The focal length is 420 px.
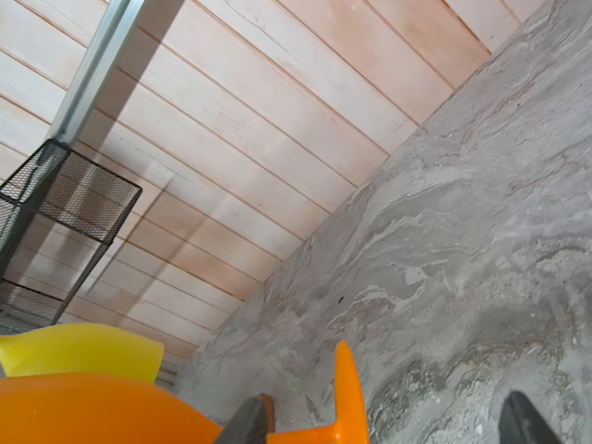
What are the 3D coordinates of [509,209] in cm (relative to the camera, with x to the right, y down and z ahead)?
(19.8, -1.1, 36.1)

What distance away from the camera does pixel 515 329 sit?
0.308m

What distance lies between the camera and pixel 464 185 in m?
0.433

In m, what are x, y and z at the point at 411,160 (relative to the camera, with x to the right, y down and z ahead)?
(0.158, -0.080, 0.556)

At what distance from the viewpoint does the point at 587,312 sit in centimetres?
26.3

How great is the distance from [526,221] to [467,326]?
0.101 meters

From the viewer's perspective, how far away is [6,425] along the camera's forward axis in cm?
18.1

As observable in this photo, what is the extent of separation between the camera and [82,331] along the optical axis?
1.365 ft

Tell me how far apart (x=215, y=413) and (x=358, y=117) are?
498 millimetres

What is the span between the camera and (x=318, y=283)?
2.084 ft

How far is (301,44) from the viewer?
1.813 feet

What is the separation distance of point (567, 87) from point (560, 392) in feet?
0.854

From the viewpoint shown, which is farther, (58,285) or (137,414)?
(58,285)

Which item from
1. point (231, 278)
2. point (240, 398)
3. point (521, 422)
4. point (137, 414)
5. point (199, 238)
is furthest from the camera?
point (231, 278)

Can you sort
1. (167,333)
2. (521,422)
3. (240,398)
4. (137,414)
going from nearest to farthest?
(521,422), (137,414), (240,398), (167,333)

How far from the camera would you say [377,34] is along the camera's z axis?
1.716 feet

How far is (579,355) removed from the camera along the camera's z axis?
25.8 centimetres

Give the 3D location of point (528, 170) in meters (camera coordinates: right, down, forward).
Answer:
(0.217, -0.045, 0.360)

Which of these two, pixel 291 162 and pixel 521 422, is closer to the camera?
pixel 521 422

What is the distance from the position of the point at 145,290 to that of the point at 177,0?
1.790 feet

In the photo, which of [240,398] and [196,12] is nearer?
[196,12]

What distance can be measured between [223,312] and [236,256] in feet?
0.530

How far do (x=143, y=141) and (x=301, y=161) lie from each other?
0.239 metres
